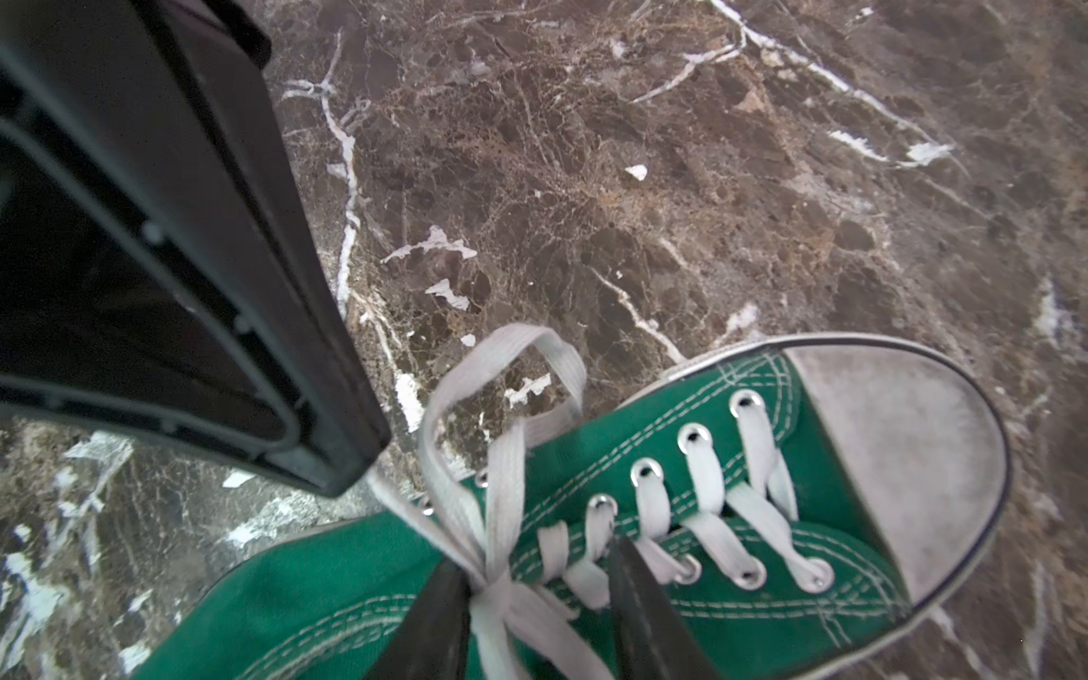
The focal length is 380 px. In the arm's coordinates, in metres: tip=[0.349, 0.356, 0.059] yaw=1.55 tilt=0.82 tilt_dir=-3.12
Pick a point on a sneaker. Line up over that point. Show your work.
Sneaker: at (799, 475)
Where the gripper would land: (539, 555)
Offset right in the image ≈ 0.074 m
Offset up in the image ≈ 0.019 m
Image right, in the arm's axes = (cos(yaw), sin(yaw)) = (cos(1.55), sin(1.55)) = (0.021, 1.000)
Image up, in the arm's axes = (-sin(yaw), cos(yaw)) = (-1.000, 0.021)
Move = offset right × image right + offset up × image up = 0.074 × (0.021, 1.000) + 0.019 × (-1.000, 0.021) = (-0.017, 0.074) m
Goal = tip + move = (0.349, 0.356) + (-0.017, 0.074) = (0.332, 0.430) m
Length of the move = √((-0.017)² + 0.074²) = 0.076 m
Lined up already (within 0.02 m)? 0.076 ≥ 0.02, so no
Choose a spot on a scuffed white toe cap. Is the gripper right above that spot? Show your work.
Scuffed white toe cap: at (912, 426)
Where the gripper would land: (539, 555)
Offset right in the image ≈ 0.106 m
Offset up in the image ≈ 0.030 m
Image right, in the arm's axes = (cos(yaw), sin(yaw)) = (cos(1.55), sin(1.55)) = (0.021, 1.000)
Image up, in the arm's axes = (-sin(yaw), cos(yaw)) = (-1.000, 0.021)
Move = offset right × image right + offset up × image up = 0.106 × (0.021, 1.000) + 0.030 × (-1.000, 0.021) = (-0.028, 0.107) m
Goal = tip + move = (0.349, 0.356) + (-0.028, 0.107) = (0.321, 0.463) m
Length of the move = √((-0.028)² + 0.107²) = 0.111 m
Lined up (within 0.02 m)? 0.111 ≥ 0.02, so no
